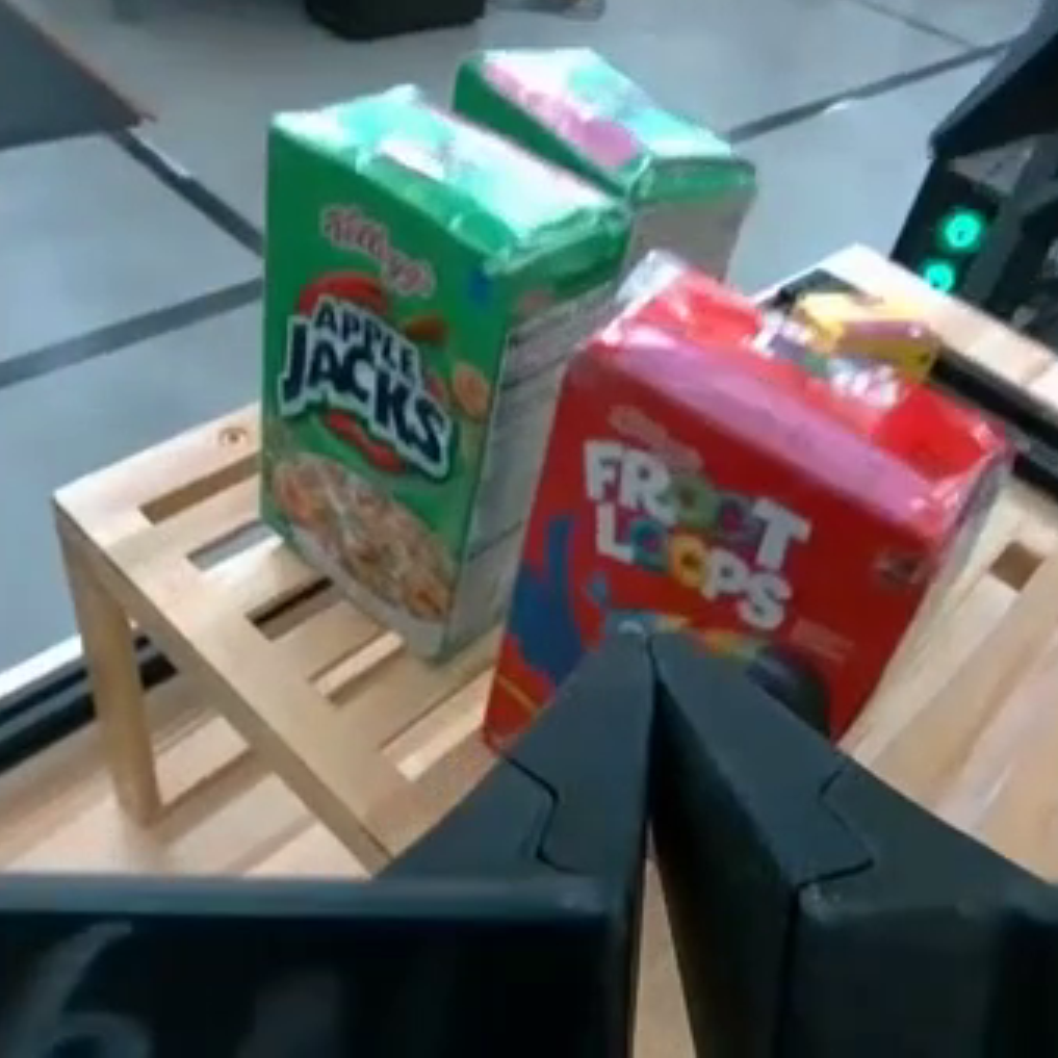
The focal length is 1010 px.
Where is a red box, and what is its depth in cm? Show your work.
Pixel: (766, 491)
Endpoints: (541, 480), (892, 657)
Span in pixels = √((892 - 541)² + (657 - 480)²) = 393 px
Actual span ≈ 7.1 cm
Distance from the camera = focal length · actual span / span in pixels = 1010 · 7.1 / 393 = 18.2 cm
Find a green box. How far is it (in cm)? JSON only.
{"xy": [447, 248], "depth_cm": 19.8}
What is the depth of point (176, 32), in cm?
302.4
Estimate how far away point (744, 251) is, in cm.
266.5
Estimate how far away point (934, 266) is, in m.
2.215
